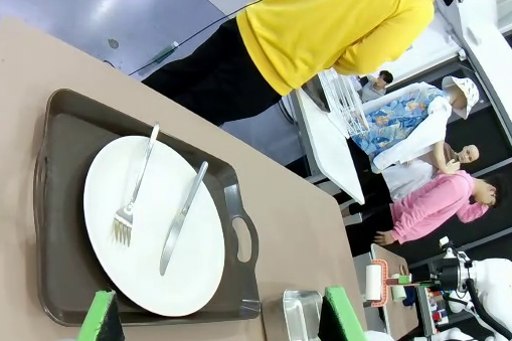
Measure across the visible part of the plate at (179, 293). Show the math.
Actual span: about 25.2 cm
Edge pixels: (112, 142), (196, 310)
Span in pixels = sqrt((196 - 112)^2 + (310 - 142)^2) = 188 px
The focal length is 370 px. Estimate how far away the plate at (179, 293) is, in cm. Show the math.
Depth = focal length * actual span / span in pixels = 370 * 25.2 / 188 = 49.6 cm
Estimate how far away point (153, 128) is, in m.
0.52
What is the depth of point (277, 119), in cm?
345.0
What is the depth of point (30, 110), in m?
0.40
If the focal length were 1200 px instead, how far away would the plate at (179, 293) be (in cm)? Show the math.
Depth = focal length * actual span / span in pixels = 1200 * 25.2 / 188 = 160.9 cm
